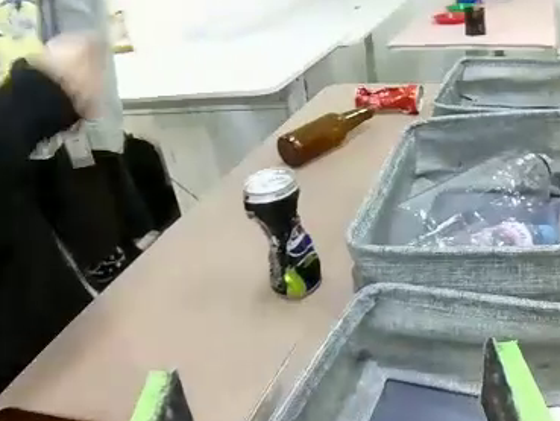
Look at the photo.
Estimate how far from the lens the black can at [283, 231] is.
a: 535 mm b: 1032 mm c: 278 mm d: 1989 mm
Answer:
a
Seen from the camera, which is farther off, point [481, 116] or the red can at [387, 96]?
a: point [481, 116] b: the red can at [387, 96]
Answer:
b
Check whether the distance from the camera to point [81, 216] exceeds 1000 mm.
a: Yes b: No
Answer:
a
Report the depth value at point [108, 231].
a: 852 mm b: 2004 mm c: 1307 mm
Answer:
c
